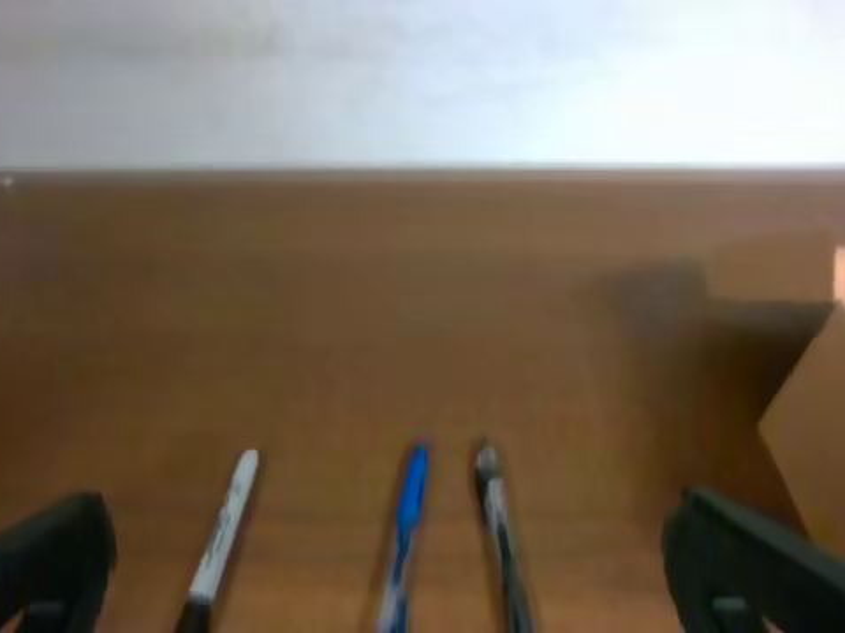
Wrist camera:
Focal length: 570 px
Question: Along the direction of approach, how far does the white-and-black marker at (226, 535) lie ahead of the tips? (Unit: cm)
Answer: 14.6cm

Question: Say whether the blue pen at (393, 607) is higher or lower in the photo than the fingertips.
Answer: lower

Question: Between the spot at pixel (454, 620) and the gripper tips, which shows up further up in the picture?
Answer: the gripper tips

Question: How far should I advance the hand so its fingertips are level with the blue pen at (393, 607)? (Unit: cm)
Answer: 11.3cm

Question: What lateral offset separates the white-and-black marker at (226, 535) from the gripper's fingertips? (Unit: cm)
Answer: left by 9.0cm

